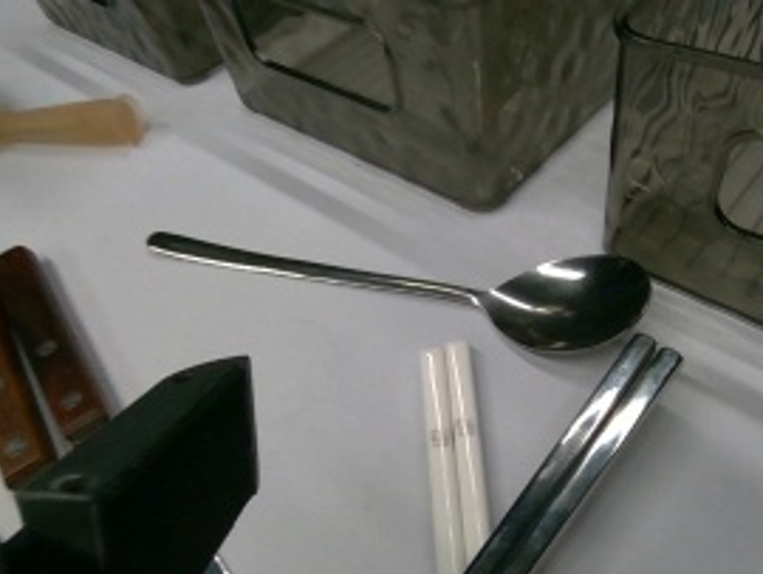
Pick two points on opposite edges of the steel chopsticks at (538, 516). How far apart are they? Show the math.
Physical size: about 1.2 cm
Edge pixels: (517, 501), (558, 531)
Size in pixels = sqrt((558 - 517)^2 + (531 - 501)^2) = 51 px
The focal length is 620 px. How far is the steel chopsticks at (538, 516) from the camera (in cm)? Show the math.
Distance from the camera = focal length * physical size / size in pixels = 620 * 1.2 / 51 = 14.6 cm
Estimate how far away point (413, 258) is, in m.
0.214
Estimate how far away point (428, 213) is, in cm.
22.7
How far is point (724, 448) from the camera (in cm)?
16.1
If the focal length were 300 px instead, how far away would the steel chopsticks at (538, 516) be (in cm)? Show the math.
Distance from the camera = focal length * physical size / size in pixels = 300 * 1.2 / 51 = 7.1 cm
